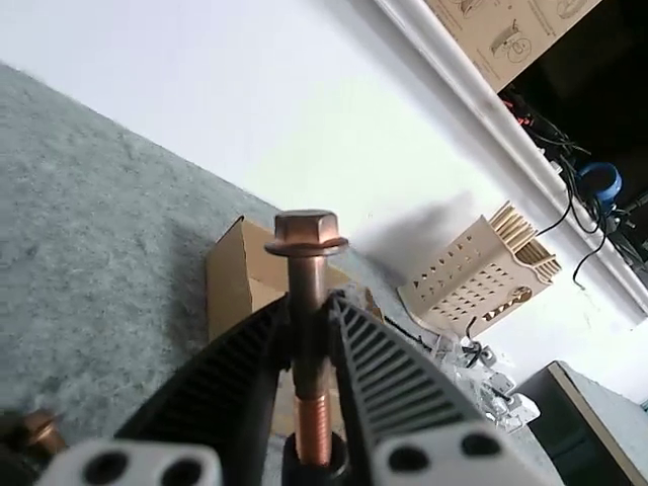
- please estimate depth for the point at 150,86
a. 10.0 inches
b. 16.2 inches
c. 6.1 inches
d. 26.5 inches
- b.
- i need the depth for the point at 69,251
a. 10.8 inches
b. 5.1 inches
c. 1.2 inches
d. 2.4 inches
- a.
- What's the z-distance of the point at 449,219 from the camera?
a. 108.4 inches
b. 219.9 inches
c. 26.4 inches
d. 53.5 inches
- c.
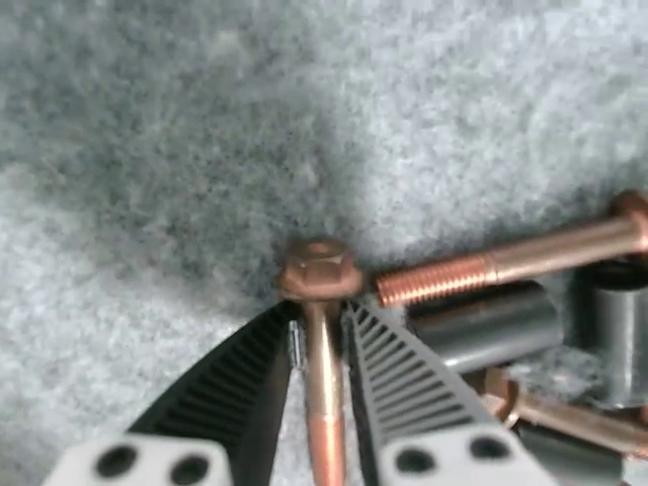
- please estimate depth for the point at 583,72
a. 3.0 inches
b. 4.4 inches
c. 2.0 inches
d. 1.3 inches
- b.
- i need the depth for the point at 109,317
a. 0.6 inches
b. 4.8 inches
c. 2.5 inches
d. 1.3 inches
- b.
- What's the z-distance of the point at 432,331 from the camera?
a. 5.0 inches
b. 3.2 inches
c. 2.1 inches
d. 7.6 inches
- a.
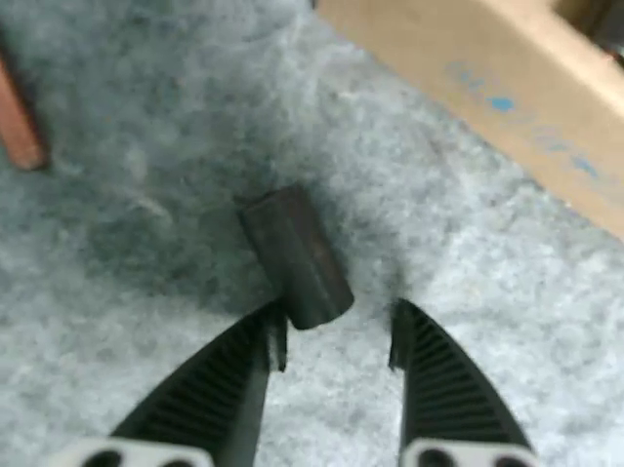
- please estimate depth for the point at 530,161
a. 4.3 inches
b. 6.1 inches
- a.
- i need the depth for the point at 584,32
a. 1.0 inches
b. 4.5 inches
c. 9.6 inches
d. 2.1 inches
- b.
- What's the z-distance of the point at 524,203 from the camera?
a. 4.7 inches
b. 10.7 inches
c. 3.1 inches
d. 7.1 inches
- a.
